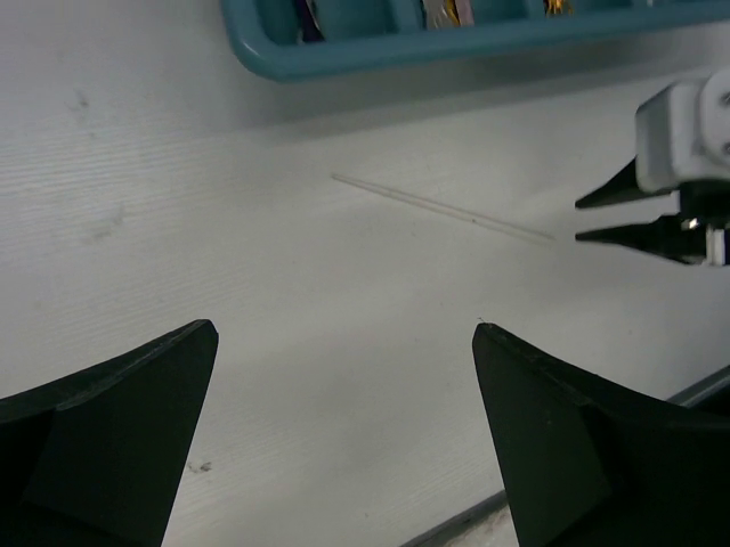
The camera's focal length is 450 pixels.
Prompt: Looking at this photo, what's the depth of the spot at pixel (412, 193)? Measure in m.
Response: 0.384 meters

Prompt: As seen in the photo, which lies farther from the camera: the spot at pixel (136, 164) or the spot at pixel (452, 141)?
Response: the spot at pixel (452, 141)

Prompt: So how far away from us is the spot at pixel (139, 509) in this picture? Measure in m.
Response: 0.100 meters

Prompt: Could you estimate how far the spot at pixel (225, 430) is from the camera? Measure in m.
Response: 0.337 meters

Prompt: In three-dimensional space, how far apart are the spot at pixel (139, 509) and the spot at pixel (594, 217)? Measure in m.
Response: 0.470 meters

